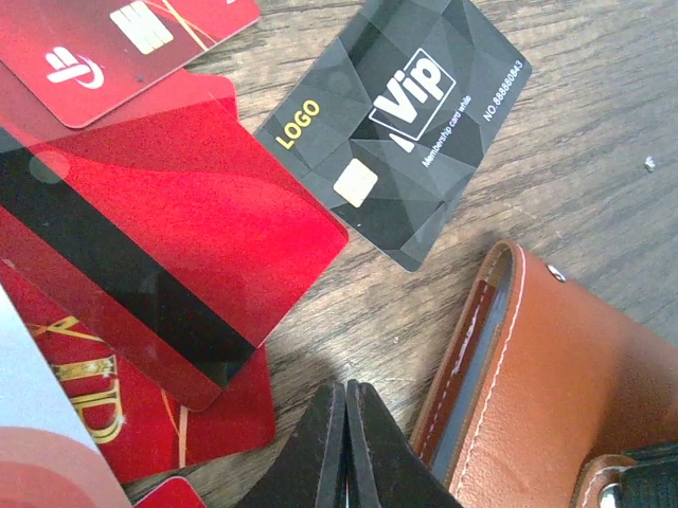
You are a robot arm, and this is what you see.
how far away is the spot at [267, 210] from the camera in this shot
In mm, please. Roughly is fine. Answer in a sentence.
Answer: The depth of the spot at [267, 210] is 98 millimetres.
Could you work out the distance between the spot at [246, 292] and the spot at [237, 269] in mm? Roughly is fine. Answer in a sentence.
Answer: Measured in 3D, the distance from the spot at [246, 292] to the spot at [237, 269] is 6 millimetres.
i need the depth for the spot at [104, 236]
In mm, please. Roughly is fine. Answer in a sentence.
Answer: Seen from the camera, the spot at [104, 236] lies at a depth of 85 millimetres.
Could you work out the distance between the spot at [104, 236] and the spot at [412, 397] in mm? Roughly is fine. Answer in a sentence.
Answer: Taking depth into account, the spot at [104, 236] and the spot at [412, 397] are 81 millimetres apart.
Checking: how far is the spot at [246, 292] from my camera right now in mm? Roughly is fine. Answer in a sentence.
Answer: In camera coordinates, the spot at [246, 292] has a depth of 94 millimetres.
